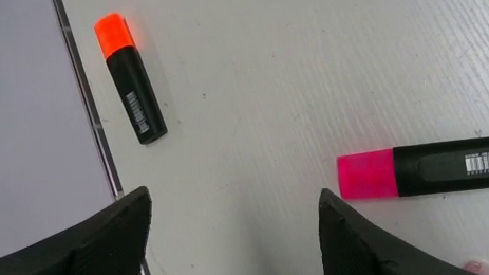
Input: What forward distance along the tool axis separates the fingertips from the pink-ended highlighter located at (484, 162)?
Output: 0.045 m
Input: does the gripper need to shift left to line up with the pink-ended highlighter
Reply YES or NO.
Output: NO
